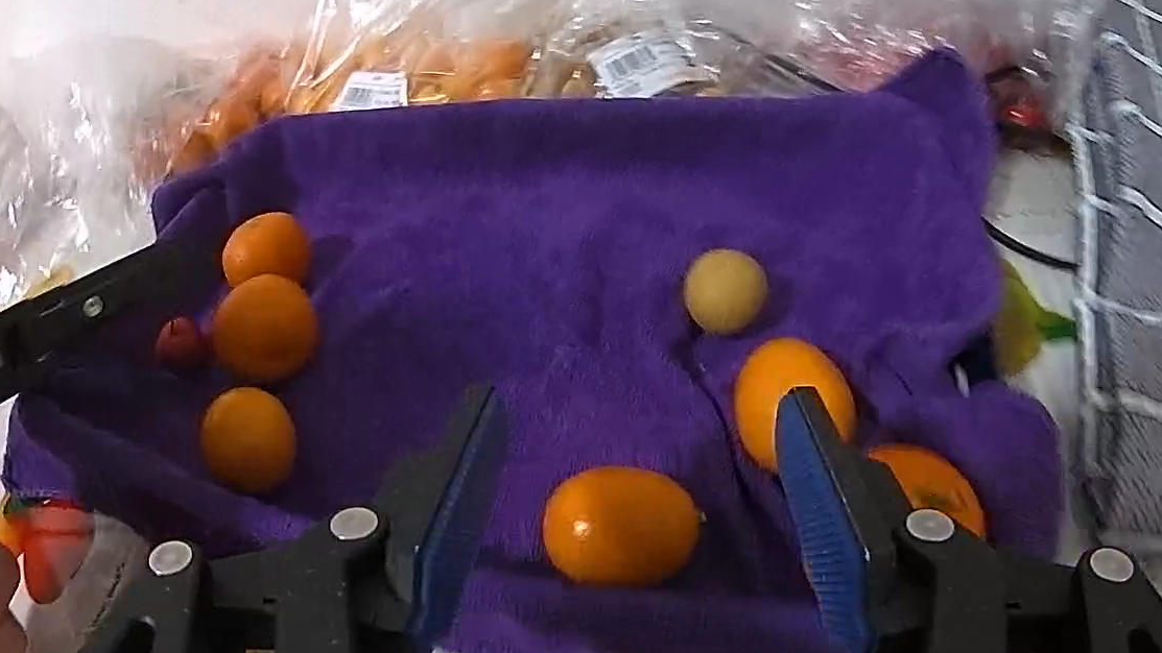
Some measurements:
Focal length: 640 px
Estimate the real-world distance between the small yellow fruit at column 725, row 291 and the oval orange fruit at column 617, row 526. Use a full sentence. The Euclidean distance from the small yellow fruit at column 725, row 291 to the oval orange fruit at column 617, row 526 measures 8.6 centimeters.
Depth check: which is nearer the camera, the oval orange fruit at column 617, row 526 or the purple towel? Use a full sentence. The nearer to the camera, of the oval orange fruit at column 617, row 526 and the purple towel, is the oval orange fruit.
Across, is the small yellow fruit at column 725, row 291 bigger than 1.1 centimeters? Yes
